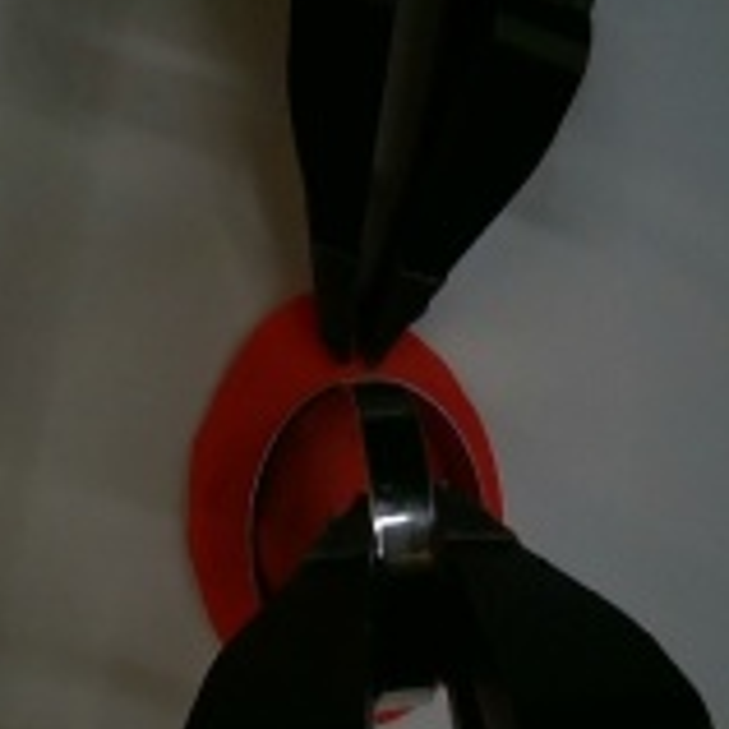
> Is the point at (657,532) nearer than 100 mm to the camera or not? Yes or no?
No
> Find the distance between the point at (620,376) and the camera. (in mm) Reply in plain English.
The distance between the camera and the point at (620,376) comes out to 212 mm.
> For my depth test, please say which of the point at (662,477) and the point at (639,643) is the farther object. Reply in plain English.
Seen from the camera, of the point at (662,477) and the point at (639,643) the further one is the point at (662,477).
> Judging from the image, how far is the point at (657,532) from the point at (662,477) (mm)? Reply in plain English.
The real-world distance between the point at (657,532) and the point at (662,477) is approximately 12 mm.
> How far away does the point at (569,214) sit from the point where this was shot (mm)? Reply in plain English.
The distance from the camera to the point at (569,214) is 212 mm.
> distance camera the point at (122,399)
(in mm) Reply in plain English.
By my estimate, the point at (122,399) is 187 mm from the camera.
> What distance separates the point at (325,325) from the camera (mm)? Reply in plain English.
From the lens, the point at (325,325) is about 187 mm away.
